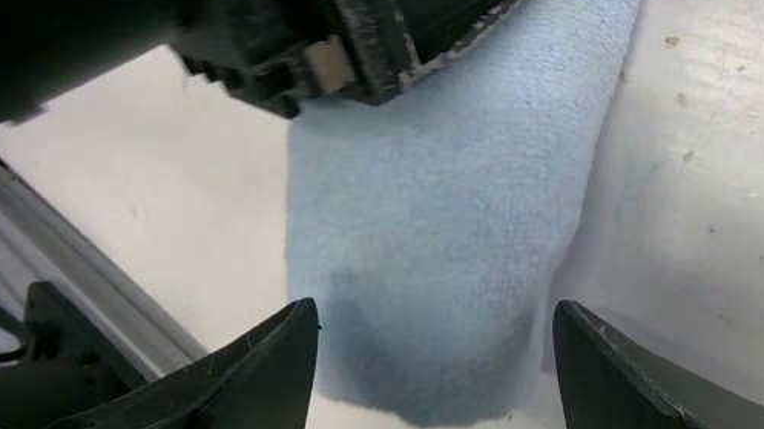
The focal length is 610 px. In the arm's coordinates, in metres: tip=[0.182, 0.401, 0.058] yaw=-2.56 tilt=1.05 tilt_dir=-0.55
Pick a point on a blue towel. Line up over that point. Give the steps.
Blue towel: pixel (436, 203)
Where the gripper would land: (434, 316)
Gap right in the picture ~ 0.003 m
Gap up in the picture ~ 0.028 m
Picture right, in the arm's axes = (cos(yaw), sin(yaw)) = (cos(-2.56), sin(-2.56)) = (-0.836, -0.549)
Picture up, in the arm's axes = (-sin(yaw), cos(yaw)) = (0.549, -0.836)
Move = gap right * picture right + gap up * picture up = 0.003 * (-0.836, -0.549) + 0.028 * (0.549, -0.836) = (0.013, -0.025) m
Target = tip + move = (0.182, 0.401) + (0.013, -0.025) = (0.195, 0.376) m
Length of the move = sqrt(0.013**2 + (-0.025)**2) = 0.028 m
Lined up before the move (within 0.02 m)? 0.028 >= 0.02, so no
